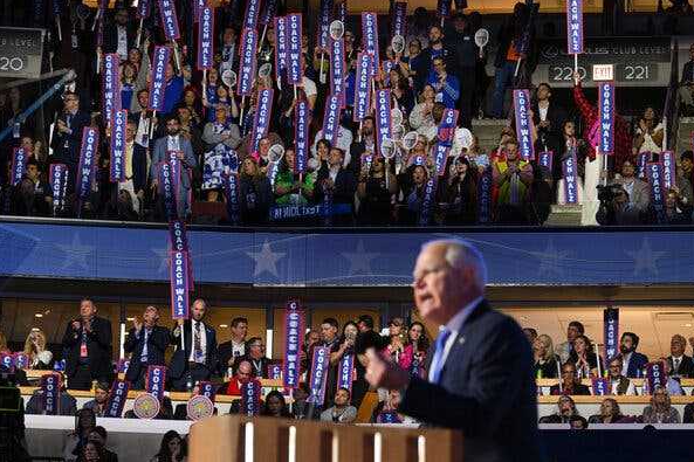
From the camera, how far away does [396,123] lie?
85.3ft

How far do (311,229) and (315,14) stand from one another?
7.78m

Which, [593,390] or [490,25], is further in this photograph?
[490,25]

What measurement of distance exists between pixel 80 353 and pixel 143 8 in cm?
861

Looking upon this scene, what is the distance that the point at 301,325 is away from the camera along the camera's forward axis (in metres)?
22.9

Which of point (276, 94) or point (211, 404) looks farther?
point (276, 94)

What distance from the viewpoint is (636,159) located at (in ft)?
83.8

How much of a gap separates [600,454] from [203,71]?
12749 mm

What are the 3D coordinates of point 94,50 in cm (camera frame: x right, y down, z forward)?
(-378, -269, 2889)

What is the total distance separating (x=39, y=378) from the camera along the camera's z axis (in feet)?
73.1

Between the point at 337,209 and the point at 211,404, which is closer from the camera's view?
the point at 211,404

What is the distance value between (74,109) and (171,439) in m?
9.21

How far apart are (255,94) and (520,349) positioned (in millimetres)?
21314

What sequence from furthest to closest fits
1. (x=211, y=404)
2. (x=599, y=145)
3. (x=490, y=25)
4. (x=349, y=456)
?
(x=490, y=25), (x=599, y=145), (x=211, y=404), (x=349, y=456)

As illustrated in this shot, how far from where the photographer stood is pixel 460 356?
251 inches

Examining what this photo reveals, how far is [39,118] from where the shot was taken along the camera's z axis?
27.8 m

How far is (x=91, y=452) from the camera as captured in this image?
17845mm

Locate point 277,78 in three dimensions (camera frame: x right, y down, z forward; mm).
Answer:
(-998, -2198, 27937)

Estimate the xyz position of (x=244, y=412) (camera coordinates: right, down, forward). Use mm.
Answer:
(-1093, 1925, 20517)

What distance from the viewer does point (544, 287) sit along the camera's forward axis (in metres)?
27.9

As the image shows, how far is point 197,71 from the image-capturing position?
28.1 meters

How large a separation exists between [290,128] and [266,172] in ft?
6.26

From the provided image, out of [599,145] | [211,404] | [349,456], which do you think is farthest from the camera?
[599,145]
